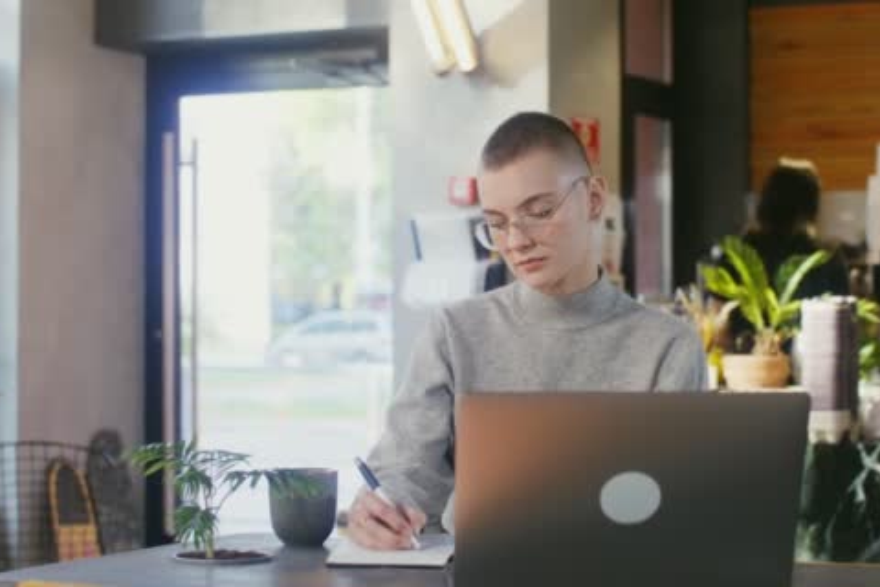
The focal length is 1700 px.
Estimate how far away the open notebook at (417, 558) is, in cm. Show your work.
Edge pixels: (328, 550), (453, 550)
Physical size ≈ 18.0 cm
Apparent size = 453 - 328 = 125 px
Distance = focal length * physical size / apparent size = 1700 * 18.0 / 125 = 244.8 cm
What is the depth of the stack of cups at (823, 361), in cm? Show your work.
Edge pixels: (825, 295), (824, 411)
Physical size ≈ 28.4 cm
Apparent size = sqrt((825 - 824)^2 + (411 - 295)^2) = 116 px
Distance = focal length * physical size / apparent size = 1700 * 28.4 / 116 = 416.2 cm
